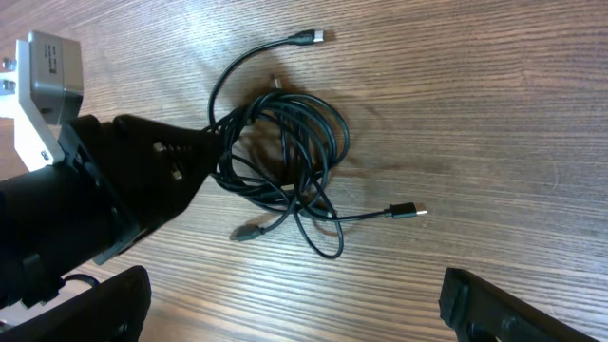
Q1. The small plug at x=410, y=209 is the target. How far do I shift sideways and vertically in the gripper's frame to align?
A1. 3.3 inches right and 2.1 inches down.

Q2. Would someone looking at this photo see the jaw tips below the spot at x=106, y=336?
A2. No.

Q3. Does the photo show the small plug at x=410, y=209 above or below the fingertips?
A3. Above.

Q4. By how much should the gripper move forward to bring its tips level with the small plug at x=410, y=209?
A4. 5.2 inches.

